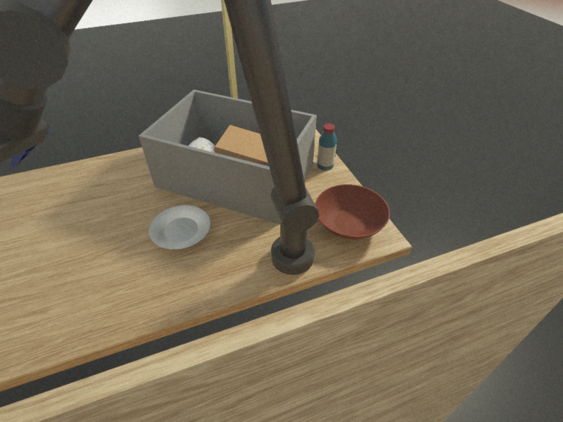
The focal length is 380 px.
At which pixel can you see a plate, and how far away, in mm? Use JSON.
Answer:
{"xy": [179, 227], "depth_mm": 949}

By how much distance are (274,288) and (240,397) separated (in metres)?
0.456

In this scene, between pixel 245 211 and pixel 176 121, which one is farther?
pixel 176 121

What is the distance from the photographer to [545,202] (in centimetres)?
232.7

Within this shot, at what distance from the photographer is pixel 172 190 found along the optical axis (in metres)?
1.040

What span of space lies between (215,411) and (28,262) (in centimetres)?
72.9

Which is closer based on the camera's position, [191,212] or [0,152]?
[0,152]

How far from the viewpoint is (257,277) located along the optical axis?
0.847 m

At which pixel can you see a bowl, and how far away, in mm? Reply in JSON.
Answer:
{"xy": [352, 211], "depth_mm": 988}

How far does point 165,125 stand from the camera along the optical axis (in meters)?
1.016

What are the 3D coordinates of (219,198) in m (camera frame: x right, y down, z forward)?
(-0.162, -0.032, 0.986)

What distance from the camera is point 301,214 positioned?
72.6 cm

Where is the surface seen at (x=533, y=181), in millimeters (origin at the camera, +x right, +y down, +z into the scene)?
(1642, -195, 2473)

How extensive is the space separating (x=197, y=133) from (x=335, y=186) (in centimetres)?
48.1

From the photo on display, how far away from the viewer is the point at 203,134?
3.963 ft

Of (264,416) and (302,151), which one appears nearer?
(264,416)

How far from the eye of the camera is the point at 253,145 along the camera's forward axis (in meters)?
0.979

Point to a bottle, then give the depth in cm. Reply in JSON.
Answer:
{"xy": [326, 148], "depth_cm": 105.9}

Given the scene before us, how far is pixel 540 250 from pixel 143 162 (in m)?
1.030

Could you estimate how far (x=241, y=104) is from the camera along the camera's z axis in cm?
107.2
